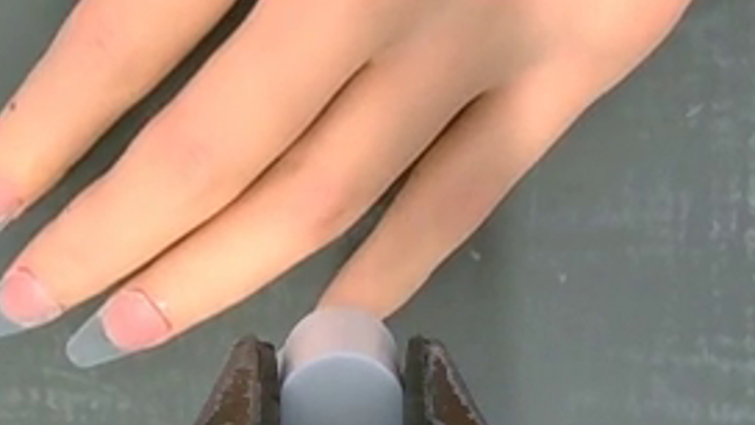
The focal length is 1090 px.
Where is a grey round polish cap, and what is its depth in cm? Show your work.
Location: (337, 359)
Opposite edges: (281, 395), (401, 395)
Span in the image = 401 - 281 = 120 px
Actual span ≈ 1.4 cm
Depth = focal length × actual span / span in the image = 1090 × 1.4 / 120 = 12.7 cm
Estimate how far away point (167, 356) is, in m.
0.19
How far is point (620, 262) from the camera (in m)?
0.18
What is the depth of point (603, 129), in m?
0.17
